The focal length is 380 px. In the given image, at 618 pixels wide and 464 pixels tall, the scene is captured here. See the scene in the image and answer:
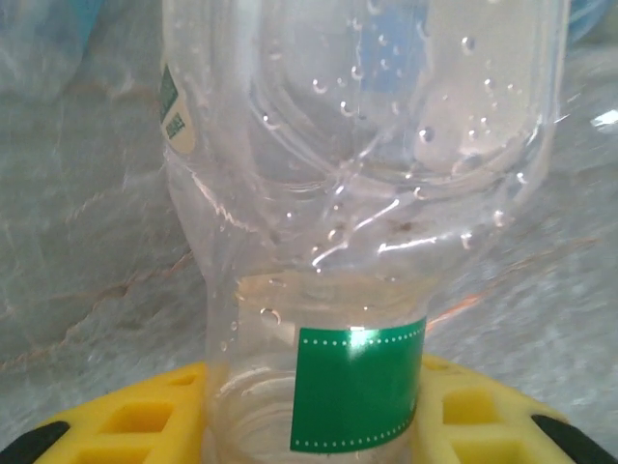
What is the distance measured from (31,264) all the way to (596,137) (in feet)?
1.062

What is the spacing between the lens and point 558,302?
22.4cm

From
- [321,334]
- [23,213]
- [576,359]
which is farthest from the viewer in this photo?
[576,359]

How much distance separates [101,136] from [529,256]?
0.227m

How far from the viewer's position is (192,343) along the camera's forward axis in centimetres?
14.8

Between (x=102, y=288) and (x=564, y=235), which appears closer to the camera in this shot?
(x=102, y=288)

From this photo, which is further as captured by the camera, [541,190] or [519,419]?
[541,190]

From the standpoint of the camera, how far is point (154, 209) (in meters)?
0.149

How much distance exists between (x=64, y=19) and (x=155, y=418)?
153mm

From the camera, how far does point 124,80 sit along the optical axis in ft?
0.492

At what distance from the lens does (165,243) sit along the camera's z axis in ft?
0.489

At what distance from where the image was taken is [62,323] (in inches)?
5.26

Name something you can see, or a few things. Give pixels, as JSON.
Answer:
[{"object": "clear bottle", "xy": [357, 193]}]

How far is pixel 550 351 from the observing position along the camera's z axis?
0.218 m

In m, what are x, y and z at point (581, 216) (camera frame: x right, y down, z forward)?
(0.178, -0.011, 0.241)

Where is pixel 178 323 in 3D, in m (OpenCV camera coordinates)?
(-0.049, 0.035, 0.148)

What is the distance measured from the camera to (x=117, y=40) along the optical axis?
0.151 meters

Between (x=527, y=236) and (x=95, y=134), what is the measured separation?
0.747 ft
